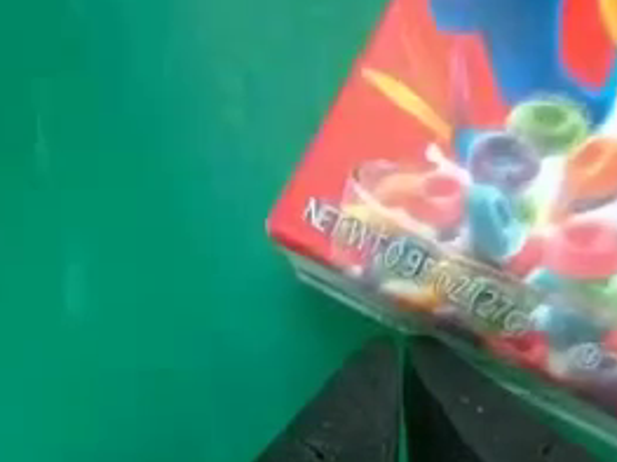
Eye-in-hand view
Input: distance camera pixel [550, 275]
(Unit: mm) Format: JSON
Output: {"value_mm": 98}
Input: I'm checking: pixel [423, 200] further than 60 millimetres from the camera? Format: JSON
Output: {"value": true}
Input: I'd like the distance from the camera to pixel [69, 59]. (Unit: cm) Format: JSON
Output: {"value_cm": 15.5}
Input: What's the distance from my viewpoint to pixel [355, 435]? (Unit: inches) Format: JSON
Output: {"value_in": 2.9}
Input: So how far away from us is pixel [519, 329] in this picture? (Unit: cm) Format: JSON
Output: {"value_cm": 9.7}
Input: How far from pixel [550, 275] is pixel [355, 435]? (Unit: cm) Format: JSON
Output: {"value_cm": 3.9}
